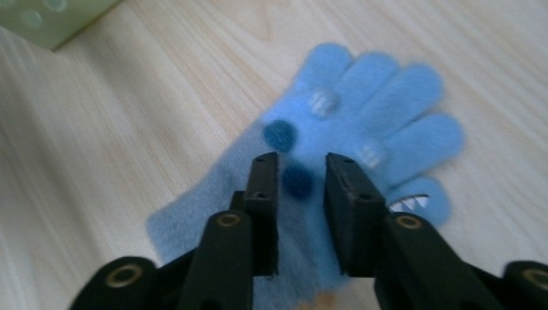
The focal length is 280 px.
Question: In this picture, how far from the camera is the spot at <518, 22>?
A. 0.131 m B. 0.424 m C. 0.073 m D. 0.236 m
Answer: A

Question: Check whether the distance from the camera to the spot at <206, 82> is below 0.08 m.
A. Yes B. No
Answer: B

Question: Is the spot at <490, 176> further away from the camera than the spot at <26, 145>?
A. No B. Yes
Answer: A

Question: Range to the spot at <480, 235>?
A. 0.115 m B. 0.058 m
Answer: A

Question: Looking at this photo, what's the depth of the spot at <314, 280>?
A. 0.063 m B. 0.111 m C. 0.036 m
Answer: B

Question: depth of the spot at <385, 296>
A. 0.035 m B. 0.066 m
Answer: B

